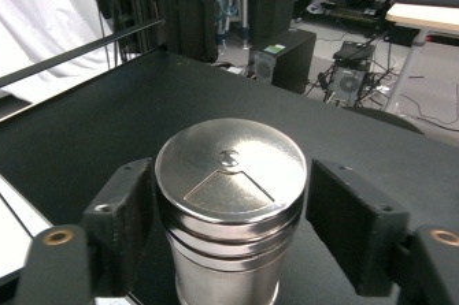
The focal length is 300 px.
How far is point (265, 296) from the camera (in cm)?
8.7
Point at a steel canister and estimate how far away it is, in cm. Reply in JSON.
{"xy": [230, 167], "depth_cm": 7.0}
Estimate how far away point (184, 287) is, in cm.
8.8
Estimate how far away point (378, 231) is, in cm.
6.6
